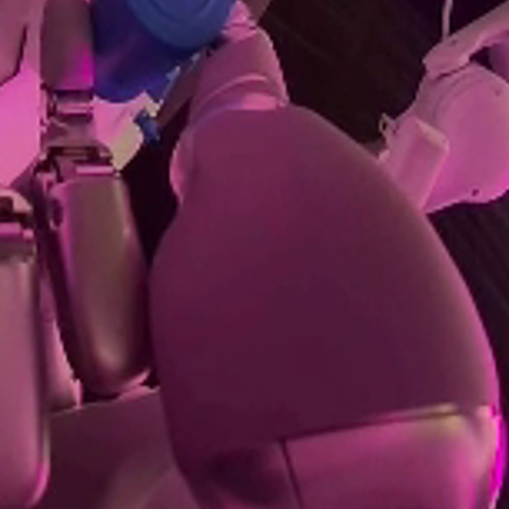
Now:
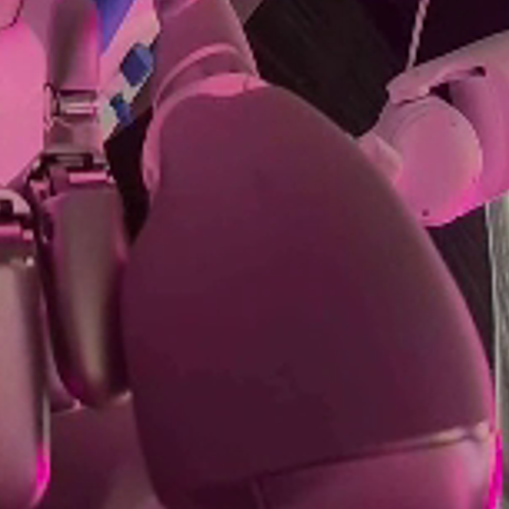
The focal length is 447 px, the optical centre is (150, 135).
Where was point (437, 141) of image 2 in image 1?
[482, 113]
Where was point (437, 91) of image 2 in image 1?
[477, 58]
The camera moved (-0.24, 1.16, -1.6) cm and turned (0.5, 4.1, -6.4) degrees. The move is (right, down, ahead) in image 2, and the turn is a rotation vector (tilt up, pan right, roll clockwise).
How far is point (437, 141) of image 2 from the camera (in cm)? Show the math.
Same point in image 1: (482, 113)
Lens distortion: too large to triangulate
Depth ≈ 31.5 cm
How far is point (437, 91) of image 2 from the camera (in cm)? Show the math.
Same point in image 1: (477, 58)
Lens distortion: too large to triangulate
Depth ≈ 34.6 cm
